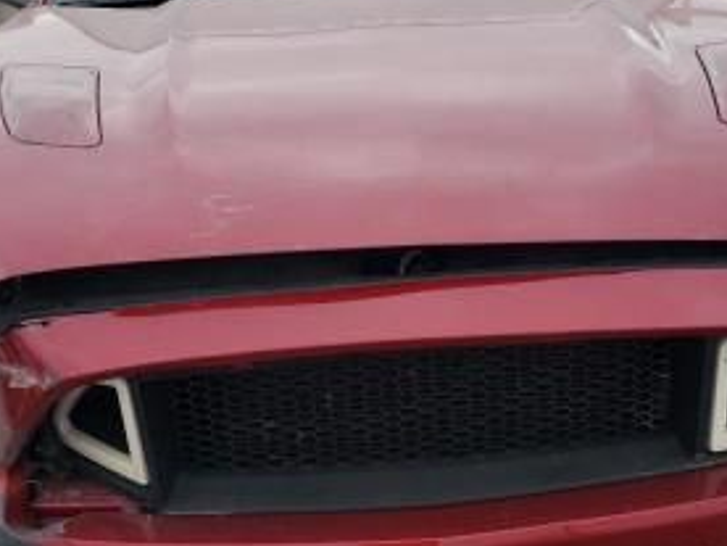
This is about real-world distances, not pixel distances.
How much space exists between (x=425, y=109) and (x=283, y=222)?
40cm

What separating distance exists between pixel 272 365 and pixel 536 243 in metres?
0.40

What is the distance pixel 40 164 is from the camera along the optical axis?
2.05 meters

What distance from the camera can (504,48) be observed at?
2410 millimetres

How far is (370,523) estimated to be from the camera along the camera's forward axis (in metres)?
1.79

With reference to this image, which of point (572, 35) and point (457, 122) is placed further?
point (572, 35)

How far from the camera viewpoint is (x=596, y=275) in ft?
5.90

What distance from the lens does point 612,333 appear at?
1.73 m

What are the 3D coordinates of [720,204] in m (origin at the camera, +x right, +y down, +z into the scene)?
(0.50, -0.10, 1.86)

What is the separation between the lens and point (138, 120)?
7.13ft

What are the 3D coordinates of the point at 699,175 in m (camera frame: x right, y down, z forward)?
(0.49, -0.14, 1.92)

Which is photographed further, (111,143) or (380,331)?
(111,143)

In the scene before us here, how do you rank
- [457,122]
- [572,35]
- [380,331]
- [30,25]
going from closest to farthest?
[380,331] < [457,122] < [572,35] < [30,25]

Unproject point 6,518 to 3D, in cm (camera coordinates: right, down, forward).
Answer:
(-49, 34, 186)

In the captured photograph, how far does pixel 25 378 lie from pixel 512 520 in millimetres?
687

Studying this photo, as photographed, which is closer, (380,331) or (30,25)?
(380,331)

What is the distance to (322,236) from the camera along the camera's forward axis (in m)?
1.81

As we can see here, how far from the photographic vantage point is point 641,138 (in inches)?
79.2

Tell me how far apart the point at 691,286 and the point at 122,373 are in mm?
769

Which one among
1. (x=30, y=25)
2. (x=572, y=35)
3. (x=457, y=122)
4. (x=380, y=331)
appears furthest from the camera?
(x=30, y=25)

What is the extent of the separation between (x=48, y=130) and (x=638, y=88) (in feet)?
3.18

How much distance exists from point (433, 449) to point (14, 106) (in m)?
0.97

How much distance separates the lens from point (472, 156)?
1962 millimetres
